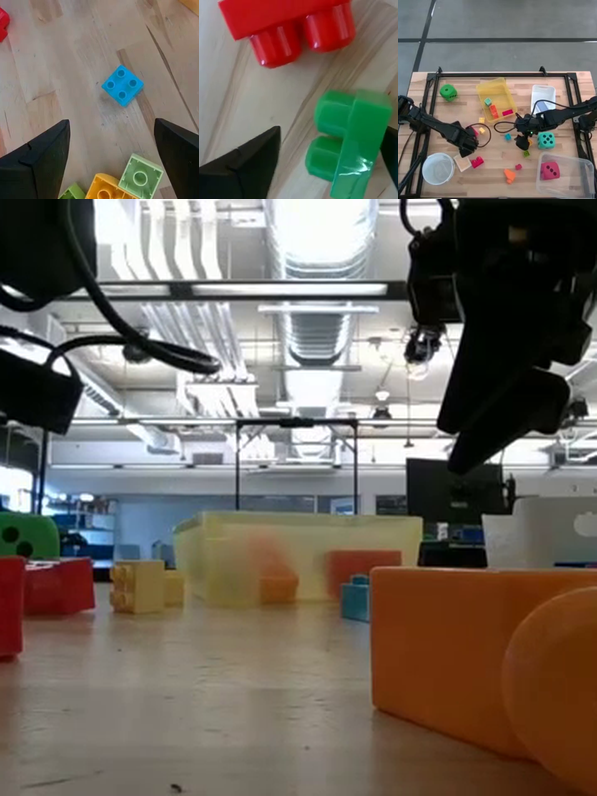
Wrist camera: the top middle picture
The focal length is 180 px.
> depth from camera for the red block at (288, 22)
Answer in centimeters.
8.7 centimeters
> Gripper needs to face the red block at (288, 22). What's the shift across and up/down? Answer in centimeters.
2.3 centimeters to the left, 6.1 centimeters up
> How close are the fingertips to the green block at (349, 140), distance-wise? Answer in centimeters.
2.1 centimeters
